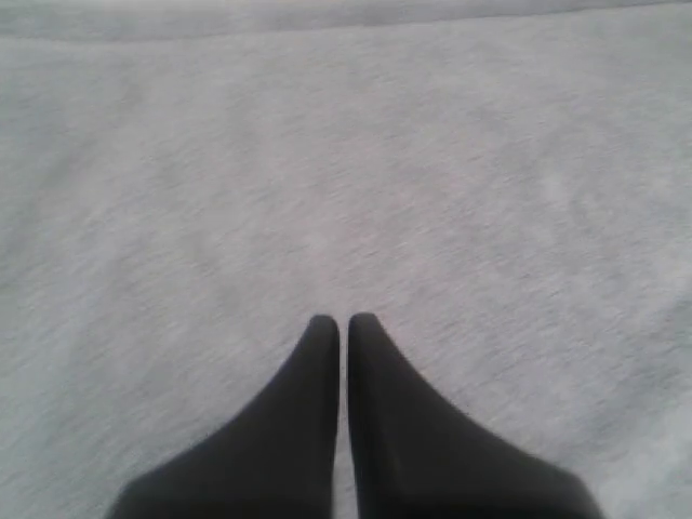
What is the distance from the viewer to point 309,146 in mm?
226

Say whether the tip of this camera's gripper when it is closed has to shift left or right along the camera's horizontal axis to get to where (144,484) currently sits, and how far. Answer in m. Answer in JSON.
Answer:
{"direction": "left", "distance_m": 0.022}

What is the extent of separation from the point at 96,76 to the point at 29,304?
9.6cm

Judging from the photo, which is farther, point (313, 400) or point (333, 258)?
point (333, 258)

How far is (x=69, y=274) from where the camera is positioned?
186mm

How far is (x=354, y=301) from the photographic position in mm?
204

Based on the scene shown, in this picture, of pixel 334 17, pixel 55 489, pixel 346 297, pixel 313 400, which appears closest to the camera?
pixel 313 400

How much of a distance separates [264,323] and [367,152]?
87mm

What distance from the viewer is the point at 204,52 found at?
23.5cm

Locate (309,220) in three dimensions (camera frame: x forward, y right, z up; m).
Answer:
(0.213, -0.014, 0.006)

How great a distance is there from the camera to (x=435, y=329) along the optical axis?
207mm

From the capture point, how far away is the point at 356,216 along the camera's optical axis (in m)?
0.218

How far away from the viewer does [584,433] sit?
0.204m

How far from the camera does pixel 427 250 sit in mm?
219

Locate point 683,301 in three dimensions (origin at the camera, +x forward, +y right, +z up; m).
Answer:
(0.236, 0.149, -0.029)

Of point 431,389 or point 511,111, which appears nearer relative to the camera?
point 431,389

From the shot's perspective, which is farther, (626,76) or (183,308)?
(626,76)

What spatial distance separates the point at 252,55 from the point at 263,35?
1.4cm

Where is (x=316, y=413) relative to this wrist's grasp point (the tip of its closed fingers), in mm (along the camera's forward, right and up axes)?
(-44, -6, 7)

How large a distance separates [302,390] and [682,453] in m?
0.196

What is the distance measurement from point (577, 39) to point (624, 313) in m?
0.152

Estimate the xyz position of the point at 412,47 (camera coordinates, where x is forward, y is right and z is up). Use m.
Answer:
(0.262, 0.034, 0.092)

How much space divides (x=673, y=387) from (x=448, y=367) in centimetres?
9.6

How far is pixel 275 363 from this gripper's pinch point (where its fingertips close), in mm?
75

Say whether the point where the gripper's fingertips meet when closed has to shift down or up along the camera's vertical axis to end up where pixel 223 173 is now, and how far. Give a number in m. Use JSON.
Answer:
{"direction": "up", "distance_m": 0.057}

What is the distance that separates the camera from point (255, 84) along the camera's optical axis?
233 mm

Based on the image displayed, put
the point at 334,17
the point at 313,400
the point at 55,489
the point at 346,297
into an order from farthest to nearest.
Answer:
the point at 334,17, the point at 346,297, the point at 55,489, the point at 313,400
